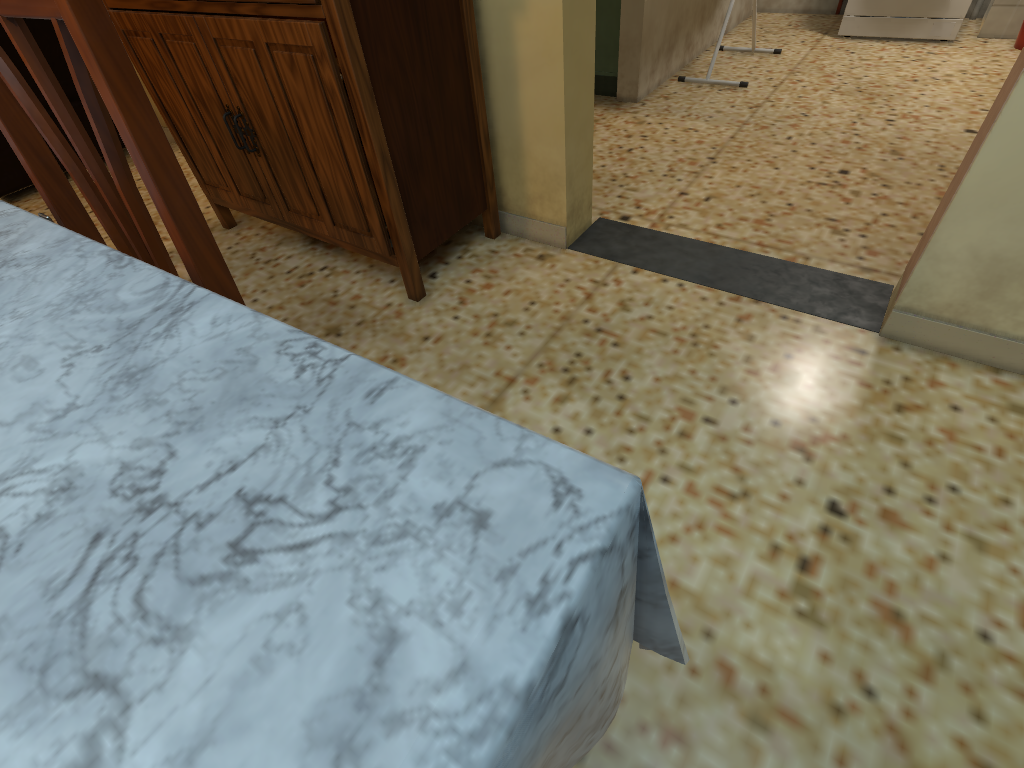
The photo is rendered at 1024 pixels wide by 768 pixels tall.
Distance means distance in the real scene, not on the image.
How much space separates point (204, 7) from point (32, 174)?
999 millimetres

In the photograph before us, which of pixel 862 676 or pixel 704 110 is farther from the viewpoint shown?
pixel 704 110

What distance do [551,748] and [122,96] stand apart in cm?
60.8

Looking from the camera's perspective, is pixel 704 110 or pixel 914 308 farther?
pixel 704 110

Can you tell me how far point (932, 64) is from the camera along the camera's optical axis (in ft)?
8.879

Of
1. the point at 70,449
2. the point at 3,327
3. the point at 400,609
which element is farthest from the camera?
the point at 3,327

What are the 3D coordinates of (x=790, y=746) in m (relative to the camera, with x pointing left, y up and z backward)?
(-0.423, -0.551, -0.777)

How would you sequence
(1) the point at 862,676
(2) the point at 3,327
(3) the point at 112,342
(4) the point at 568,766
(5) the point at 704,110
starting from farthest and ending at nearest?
(5) the point at 704,110
(1) the point at 862,676
(2) the point at 3,327
(3) the point at 112,342
(4) the point at 568,766

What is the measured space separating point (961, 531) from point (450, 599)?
1.178 m

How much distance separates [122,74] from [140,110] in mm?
29

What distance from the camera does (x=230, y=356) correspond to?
362 mm

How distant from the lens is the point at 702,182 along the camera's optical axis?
6.701ft

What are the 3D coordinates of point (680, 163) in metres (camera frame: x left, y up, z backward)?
(-0.718, 0.939, -2.178)

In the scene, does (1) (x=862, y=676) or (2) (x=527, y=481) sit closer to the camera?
(2) (x=527, y=481)

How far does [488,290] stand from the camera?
1.670 metres

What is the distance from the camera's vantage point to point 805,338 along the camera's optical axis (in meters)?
1.379

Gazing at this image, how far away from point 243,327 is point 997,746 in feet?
3.759

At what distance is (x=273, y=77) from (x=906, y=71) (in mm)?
3113

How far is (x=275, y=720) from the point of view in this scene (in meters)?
0.201

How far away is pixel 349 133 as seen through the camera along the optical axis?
1296 millimetres

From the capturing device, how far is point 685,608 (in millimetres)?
929

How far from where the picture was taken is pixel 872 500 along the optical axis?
1040 mm

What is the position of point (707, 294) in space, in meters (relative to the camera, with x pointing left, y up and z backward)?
(-0.592, 0.271, -1.549)
